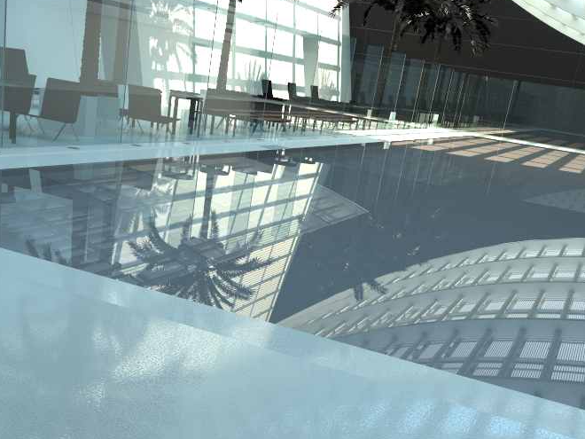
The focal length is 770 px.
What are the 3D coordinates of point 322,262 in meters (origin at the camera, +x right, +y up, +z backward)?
(0.26, -0.38, -6.82)

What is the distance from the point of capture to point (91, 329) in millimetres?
4122

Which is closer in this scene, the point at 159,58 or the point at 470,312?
the point at 470,312

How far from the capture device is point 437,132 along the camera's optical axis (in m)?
35.1

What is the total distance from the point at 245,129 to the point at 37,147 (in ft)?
23.0

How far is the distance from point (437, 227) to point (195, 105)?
695 cm

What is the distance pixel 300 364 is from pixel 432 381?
76 centimetres

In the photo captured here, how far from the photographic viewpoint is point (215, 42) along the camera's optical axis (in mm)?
15508

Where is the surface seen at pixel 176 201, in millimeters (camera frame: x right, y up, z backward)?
(-1293, 195, -8731)

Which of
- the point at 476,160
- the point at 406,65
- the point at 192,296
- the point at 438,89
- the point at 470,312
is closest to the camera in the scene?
the point at 192,296

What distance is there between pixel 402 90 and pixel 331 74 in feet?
25.5

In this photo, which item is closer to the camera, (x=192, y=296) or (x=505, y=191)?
(x=192, y=296)

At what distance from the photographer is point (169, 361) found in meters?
3.84

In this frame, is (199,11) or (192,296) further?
(199,11)

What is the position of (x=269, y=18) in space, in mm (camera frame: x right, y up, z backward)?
(-534, 4212, -17509)

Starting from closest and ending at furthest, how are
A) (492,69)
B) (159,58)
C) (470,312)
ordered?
1. (470,312)
2. (159,58)
3. (492,69)

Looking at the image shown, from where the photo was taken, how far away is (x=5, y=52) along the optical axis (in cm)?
1028

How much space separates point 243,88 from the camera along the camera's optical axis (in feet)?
55.8

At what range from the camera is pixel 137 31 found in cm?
1300

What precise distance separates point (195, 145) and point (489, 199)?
5.34m

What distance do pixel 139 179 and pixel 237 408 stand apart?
6842 mm

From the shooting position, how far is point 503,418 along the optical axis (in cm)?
382

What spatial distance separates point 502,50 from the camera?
4062 centimetres
